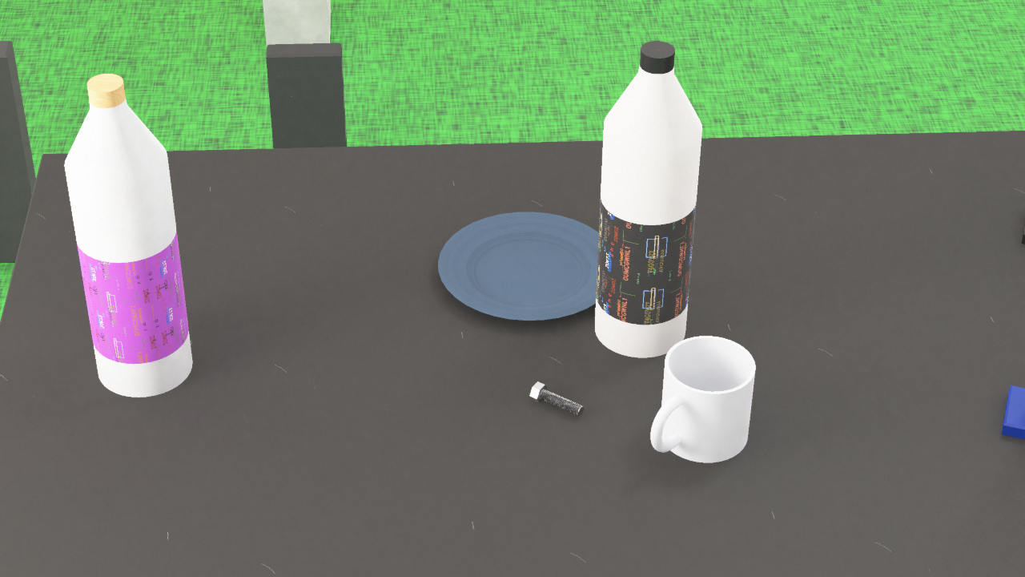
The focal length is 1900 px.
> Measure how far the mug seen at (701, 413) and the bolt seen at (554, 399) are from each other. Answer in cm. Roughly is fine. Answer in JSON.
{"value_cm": 15}
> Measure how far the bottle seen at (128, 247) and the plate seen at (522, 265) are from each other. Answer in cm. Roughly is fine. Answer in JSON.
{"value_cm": 43}
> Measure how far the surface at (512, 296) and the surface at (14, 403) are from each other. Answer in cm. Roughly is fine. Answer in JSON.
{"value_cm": 49}
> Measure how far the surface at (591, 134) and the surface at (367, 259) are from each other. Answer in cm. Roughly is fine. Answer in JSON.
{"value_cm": 171}
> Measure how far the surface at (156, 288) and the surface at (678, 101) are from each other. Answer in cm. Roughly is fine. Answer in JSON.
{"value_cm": 49}
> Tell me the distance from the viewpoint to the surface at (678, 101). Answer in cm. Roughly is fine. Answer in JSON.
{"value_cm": 166}
